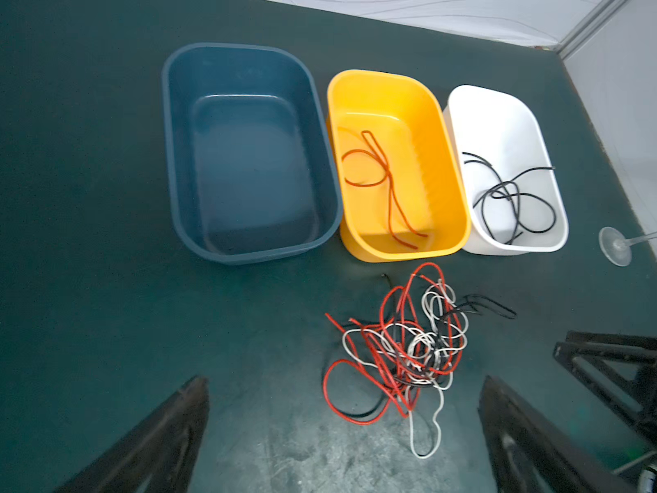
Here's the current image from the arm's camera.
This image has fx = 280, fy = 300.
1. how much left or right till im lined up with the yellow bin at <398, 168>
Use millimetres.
About 82 millimetres to the right, I think.
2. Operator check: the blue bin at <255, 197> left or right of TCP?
left
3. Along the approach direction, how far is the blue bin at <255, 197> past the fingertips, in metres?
Still 0.262 metres.
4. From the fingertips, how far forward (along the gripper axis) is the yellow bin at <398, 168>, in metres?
Around 0.350 metres forward.
